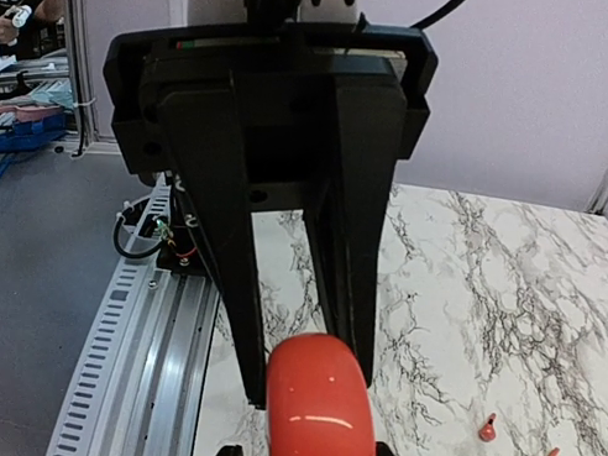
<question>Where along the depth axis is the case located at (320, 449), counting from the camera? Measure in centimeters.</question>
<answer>Approx. 6.6 centimeters.</answer>
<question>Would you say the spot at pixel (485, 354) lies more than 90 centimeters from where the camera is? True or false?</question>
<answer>False.</answer>
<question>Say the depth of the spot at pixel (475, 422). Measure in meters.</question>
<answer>Approx. 0.360 meters.</answer>
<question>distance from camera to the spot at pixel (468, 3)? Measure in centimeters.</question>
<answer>Approx. 56.1 centimeters.</answer>
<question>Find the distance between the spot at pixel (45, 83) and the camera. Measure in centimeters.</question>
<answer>Approx. 91.6 centimeters.</answer>
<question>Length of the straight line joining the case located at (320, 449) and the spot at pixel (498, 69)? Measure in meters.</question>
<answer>Approx. 0.712 meters.</answer>
